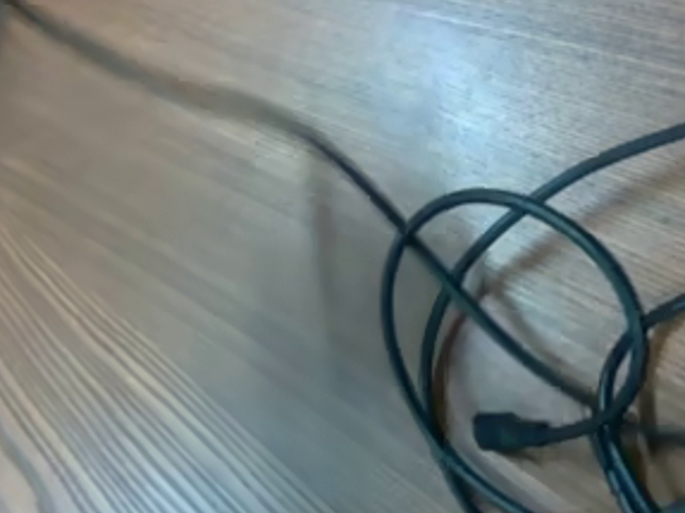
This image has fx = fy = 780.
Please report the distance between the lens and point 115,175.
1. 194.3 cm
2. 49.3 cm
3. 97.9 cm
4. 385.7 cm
2
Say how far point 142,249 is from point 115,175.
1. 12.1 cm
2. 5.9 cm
2
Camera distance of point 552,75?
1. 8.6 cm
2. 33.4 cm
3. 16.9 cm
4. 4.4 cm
2
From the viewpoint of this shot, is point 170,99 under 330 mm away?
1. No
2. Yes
1
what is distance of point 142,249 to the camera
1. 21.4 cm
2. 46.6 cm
2
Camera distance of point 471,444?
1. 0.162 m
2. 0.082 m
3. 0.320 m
3
